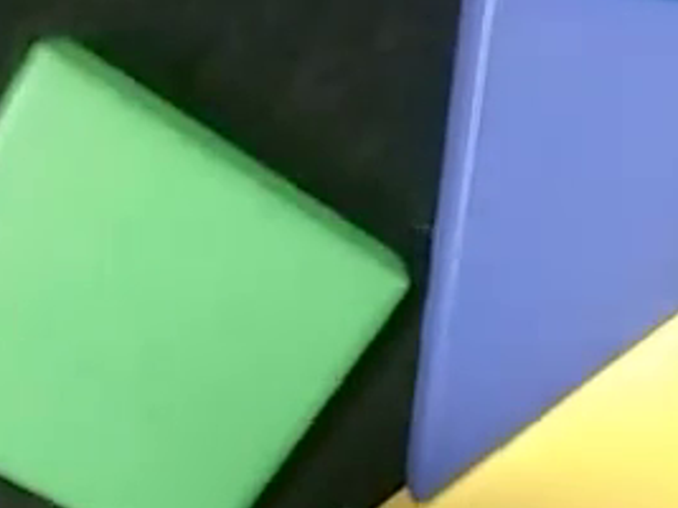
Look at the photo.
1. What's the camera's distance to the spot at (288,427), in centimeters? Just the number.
10.3
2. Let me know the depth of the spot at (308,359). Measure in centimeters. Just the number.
10.1
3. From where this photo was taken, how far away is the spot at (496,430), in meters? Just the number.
0.104
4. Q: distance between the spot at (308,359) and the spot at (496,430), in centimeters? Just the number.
1.9
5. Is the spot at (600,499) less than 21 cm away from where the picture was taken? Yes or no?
yes
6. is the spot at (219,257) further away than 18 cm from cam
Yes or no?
no
